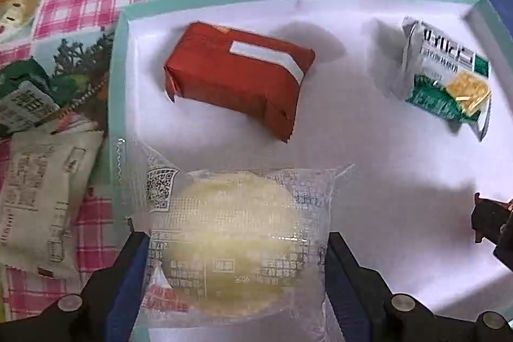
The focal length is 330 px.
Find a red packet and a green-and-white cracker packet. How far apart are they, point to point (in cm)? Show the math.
Red packet: at (238, 78), depth ≈ 16.8 cm
Green-and-white cracker packet: at (447, 75), depth ≈ 17.0 cm
Offset across the image ≈ 13.0 cm
Depth offset = 17.0 - 16.8 = 0.2 cm
Distance = √(offset across the image² + depth offset²) = √(13.0² + 0.2²) = 13.0 cm
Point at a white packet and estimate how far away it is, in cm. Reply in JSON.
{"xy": [44, 204], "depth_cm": 15.3}
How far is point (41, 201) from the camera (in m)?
0.15
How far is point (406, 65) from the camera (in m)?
0.18
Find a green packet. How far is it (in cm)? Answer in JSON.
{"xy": [17, 100], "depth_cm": 15.8}
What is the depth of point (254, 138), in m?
0.18
